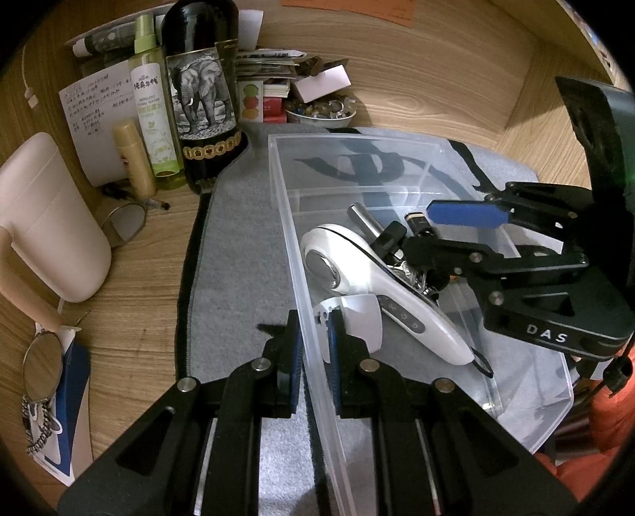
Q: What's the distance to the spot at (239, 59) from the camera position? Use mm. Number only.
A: 193
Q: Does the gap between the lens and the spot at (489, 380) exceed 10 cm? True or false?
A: True
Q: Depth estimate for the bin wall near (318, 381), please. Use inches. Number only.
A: 3.5
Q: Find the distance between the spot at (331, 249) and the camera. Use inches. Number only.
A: 6.2
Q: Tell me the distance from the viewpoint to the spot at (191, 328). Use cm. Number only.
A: 15.7
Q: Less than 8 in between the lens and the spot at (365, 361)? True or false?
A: True
